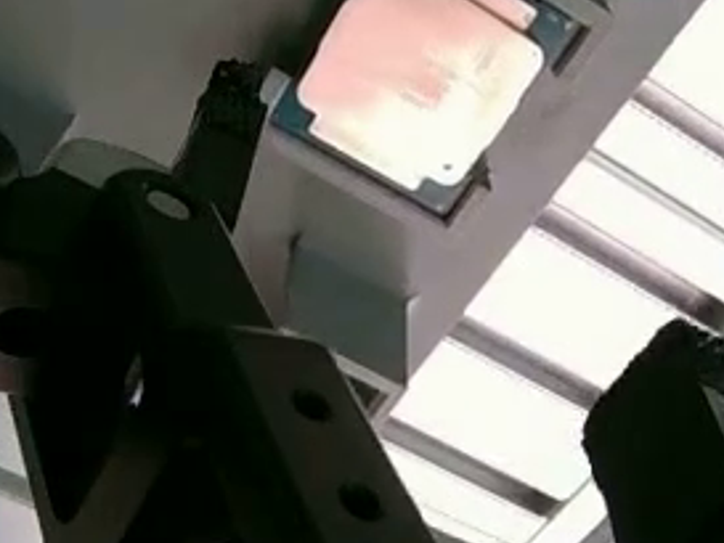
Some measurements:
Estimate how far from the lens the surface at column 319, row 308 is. 24.6 centimetres.
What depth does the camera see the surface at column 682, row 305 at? 28.4 centimetres.
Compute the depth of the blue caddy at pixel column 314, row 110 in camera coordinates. I don't see a blue caddy.
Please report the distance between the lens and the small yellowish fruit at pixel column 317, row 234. I don't see a small yellowish fruit.
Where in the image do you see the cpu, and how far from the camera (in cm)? column 422, row 59, 22.7 centimetres
